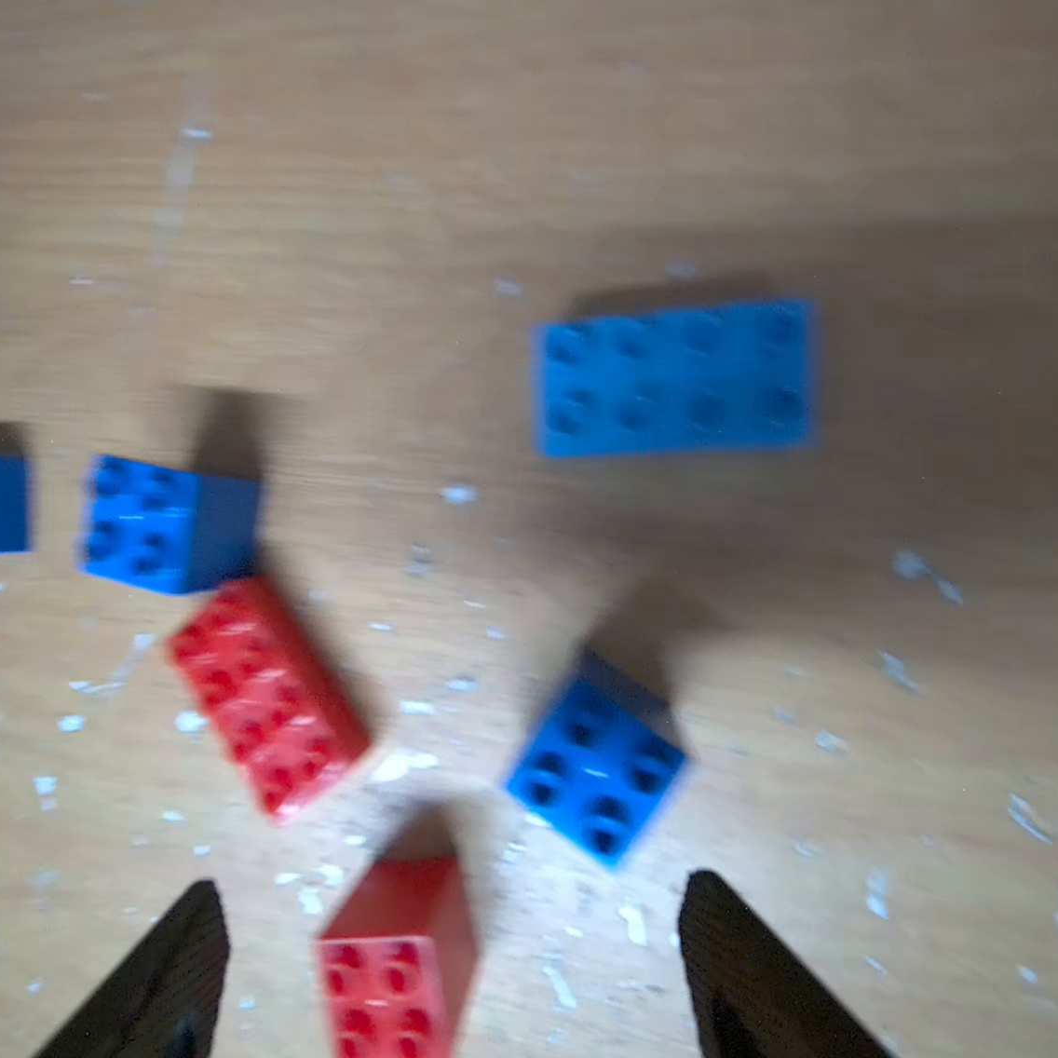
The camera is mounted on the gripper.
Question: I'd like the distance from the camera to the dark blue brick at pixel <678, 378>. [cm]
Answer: About 15.1 centimetres

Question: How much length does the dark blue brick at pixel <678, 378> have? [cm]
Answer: About 6.2 centimetres

